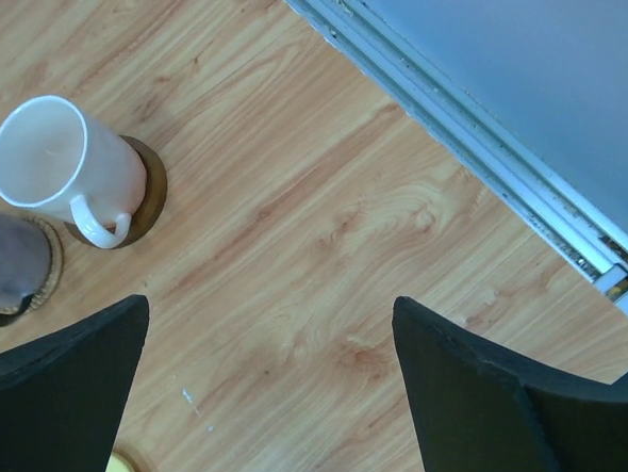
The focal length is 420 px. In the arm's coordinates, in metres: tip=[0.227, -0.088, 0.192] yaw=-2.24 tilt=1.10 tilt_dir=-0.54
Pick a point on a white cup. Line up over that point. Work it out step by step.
White cup: pixel (59, 164)
Going straight down, the gripper lands at: (334, 326)
Offset right in the image ~ -0.222 m
Offset up in the image ~ 0.134 m
Image right, in the arm's axes = (cos(yaw), sin(yaw)) = (cos(-2.24), sin(-2.24)) = (-0.620, -0.784)
Image up, in the arm's axes = (-sin(yaw), cos(yaw)) = (0.784, -0.620)
Move = offset right * image right + offset up * image up = -0.222 * (-0.620, -0.784) + 0.134 * (0.784, -0.620) = (0.243, 0.091) m
Goal = tip + move = (0.227, -0.088) + (0.243, 0.091) = (0.470, 0.003) m
Length of the move = sqrt(0.243**2 + 0.091**2) = 0.259 m
Lined up before moving (within 0.02 m)? 0.259 >= 0.02, so no
